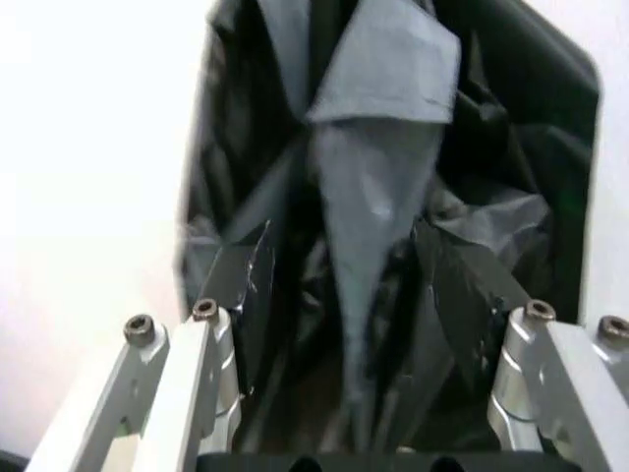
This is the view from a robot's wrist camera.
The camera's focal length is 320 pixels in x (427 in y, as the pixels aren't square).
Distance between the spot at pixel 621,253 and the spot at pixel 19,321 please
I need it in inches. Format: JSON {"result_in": 30.7}
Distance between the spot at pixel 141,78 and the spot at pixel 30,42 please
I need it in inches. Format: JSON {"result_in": 7.1}
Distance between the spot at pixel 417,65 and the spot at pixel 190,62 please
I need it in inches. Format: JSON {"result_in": 11.1}
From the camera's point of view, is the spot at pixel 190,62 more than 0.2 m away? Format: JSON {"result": true}
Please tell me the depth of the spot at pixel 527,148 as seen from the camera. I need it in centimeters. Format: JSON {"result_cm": 21.0}
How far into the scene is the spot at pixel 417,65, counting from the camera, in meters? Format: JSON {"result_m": 0.141}
